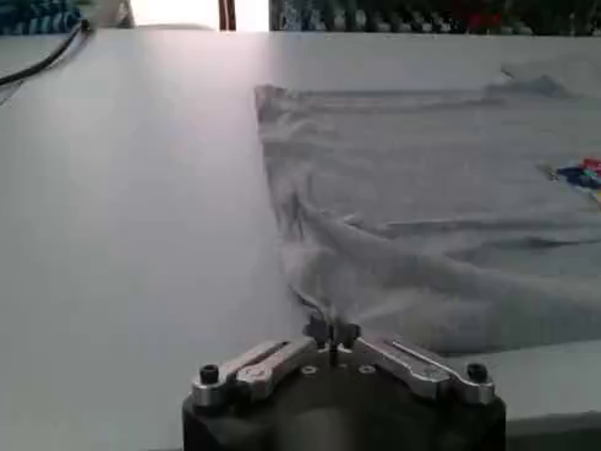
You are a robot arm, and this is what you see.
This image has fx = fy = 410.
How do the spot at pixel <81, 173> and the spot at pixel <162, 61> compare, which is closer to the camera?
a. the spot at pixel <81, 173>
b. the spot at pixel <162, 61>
a. the spot at pixel <81, 173>
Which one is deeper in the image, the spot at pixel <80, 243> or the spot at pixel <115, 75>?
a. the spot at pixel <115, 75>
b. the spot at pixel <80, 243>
a. the spot at pixel <115, 75>
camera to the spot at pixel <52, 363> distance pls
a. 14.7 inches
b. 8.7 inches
b. 8.7 inches
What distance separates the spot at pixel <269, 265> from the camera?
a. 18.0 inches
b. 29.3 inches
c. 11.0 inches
c. 11.0 inches
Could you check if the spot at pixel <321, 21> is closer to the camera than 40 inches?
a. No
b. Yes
a. No
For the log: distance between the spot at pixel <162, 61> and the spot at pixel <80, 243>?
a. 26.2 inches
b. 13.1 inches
b. 13.1 inches
